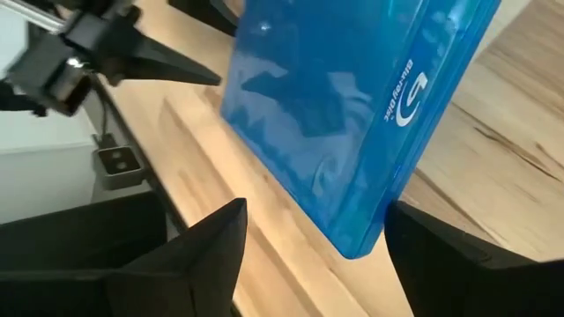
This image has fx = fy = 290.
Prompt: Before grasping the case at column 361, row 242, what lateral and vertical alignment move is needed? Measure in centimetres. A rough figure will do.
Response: right by 2, down by 1

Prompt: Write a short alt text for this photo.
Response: A blue Blu-ray Disc case on a wooden surface, with black gripper fingers around it.

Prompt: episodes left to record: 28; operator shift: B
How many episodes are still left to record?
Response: 28 episodes

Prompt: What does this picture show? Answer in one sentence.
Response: A close view of a shiny blue Blu-ray case on a wood-grain surface, with dark gripper fingers at the bottom and more black gripper parts at the upper left.

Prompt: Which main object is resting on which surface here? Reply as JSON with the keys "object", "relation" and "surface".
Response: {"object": "blue Blu-ray case", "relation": "on", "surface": "wood-grain tabletop"}

